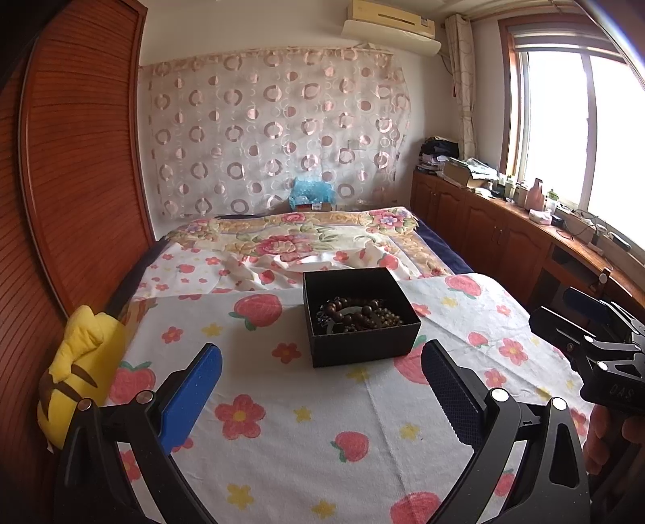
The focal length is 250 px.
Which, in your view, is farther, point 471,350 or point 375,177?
point 375,177

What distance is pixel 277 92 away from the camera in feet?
5.120

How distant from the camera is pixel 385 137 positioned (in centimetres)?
188.1

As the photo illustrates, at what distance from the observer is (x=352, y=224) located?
4.575ft

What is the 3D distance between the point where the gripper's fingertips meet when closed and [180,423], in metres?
0.084

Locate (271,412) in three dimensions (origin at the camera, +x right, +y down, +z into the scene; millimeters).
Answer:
(-54, 145, 228)

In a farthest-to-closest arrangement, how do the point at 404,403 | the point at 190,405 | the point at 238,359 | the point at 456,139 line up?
the point at 456,139
the point at 238,359
the point at 404,403
the point at 190,405

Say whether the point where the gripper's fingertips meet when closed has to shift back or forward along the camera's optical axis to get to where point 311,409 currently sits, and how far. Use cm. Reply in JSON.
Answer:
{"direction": "forward", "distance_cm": 10.3}

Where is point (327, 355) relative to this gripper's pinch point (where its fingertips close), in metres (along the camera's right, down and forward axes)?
(0.006, 0.056, 0.138)

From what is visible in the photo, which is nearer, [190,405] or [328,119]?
[190,405]

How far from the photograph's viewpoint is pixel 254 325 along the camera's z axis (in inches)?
13.38

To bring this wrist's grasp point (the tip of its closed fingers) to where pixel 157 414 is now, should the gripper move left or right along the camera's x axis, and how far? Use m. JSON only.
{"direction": "left", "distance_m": 0.052}

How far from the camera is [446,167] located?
1.674 metres

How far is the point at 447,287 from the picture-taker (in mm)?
424

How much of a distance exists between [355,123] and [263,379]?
2101 millimetres

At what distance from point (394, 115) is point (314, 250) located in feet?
5.206

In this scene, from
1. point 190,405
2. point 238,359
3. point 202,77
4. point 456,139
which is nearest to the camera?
point 190,405

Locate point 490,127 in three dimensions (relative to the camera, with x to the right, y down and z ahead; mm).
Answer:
(1397, -1219, 1433)

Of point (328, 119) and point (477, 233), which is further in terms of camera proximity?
point (328, 119)

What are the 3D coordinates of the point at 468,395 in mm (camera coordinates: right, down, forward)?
(49, 40, 65)

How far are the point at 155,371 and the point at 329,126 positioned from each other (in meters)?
2.074

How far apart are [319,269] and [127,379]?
0.732 meters

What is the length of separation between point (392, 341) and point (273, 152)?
1961 mm

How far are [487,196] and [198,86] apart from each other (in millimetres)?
2331

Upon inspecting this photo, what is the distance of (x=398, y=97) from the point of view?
5.557 feet

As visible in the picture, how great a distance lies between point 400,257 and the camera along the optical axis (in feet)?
3.574

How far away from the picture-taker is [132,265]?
0.893m
